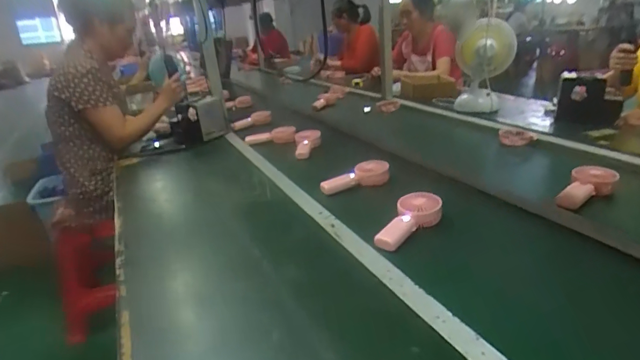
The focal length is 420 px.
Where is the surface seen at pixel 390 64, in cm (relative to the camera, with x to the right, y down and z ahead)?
(31.5, -51.8, 190.3)

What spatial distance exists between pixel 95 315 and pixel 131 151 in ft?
2.17

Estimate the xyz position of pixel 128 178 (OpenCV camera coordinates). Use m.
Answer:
(-0.623, -0.006, 1.374)

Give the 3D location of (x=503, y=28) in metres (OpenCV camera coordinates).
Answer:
(0.598, -0.493, 1.377)

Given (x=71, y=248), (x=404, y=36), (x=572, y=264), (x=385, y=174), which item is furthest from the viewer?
(x=404, y=36)

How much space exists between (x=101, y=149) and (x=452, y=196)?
3.996ft

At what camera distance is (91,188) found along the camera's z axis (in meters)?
1.52

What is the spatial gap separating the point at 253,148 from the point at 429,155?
25.87 inches

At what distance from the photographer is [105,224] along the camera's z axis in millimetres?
1588

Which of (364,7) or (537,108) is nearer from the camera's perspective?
(537,108)

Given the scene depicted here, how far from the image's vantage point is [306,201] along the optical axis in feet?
3.25

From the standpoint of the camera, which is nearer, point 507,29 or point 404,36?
point 507,29

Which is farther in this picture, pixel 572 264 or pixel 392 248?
pixel 392 248

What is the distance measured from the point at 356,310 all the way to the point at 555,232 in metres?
0.38

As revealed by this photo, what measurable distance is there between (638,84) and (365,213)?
3.535 ft

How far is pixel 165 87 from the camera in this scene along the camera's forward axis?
61.05 inches

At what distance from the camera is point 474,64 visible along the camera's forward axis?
1457 mm

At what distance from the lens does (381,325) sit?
58.3 cm

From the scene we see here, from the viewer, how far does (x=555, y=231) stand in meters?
0.72

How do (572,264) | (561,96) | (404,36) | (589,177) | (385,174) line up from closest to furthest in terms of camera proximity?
(572,264) → (589,177) → (385,174) → (561,96) → (404,36)

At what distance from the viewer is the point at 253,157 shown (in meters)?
1.40

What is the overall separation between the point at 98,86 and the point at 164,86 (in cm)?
21.6

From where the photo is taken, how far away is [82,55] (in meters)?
1.40
